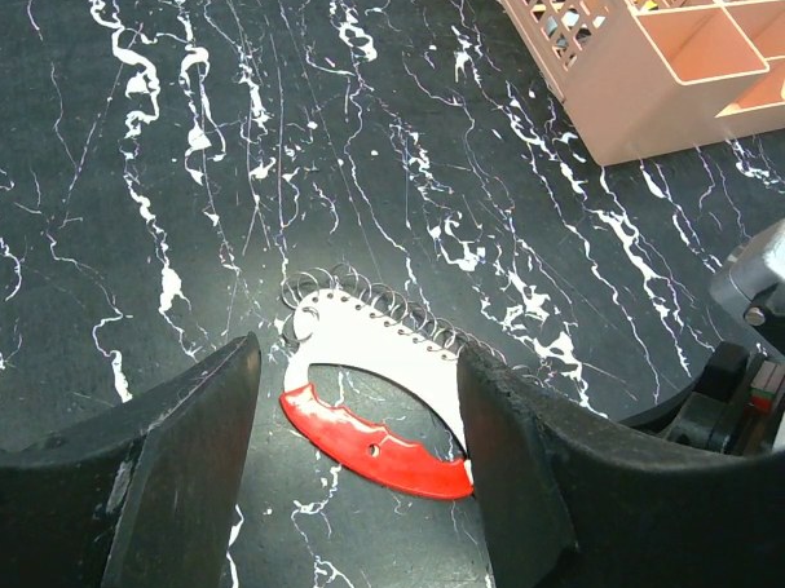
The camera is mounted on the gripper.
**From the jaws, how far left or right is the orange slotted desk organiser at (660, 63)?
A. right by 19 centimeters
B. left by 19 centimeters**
A

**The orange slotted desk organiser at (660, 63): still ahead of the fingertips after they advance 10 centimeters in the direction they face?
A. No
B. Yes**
B

